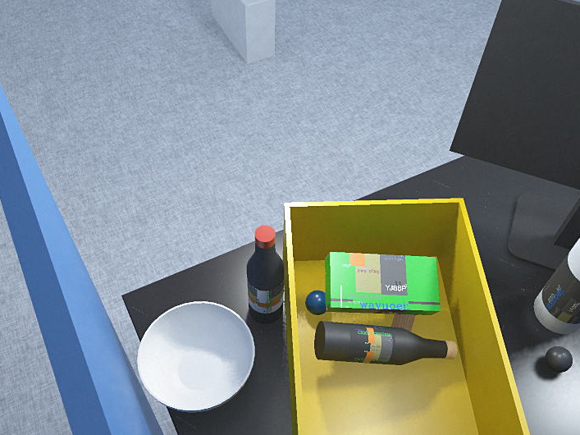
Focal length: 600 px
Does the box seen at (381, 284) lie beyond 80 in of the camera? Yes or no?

No.

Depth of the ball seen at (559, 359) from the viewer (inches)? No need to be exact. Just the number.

38

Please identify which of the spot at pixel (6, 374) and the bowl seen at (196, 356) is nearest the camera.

bowl seen at (196, 356)

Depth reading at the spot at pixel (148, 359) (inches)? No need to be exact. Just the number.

38

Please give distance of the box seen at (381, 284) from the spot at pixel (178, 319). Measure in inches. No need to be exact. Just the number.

13

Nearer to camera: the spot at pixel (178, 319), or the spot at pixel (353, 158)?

spot at pixel (178, 319)

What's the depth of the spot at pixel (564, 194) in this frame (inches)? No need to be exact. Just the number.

49

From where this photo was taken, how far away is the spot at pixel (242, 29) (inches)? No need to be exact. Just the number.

101

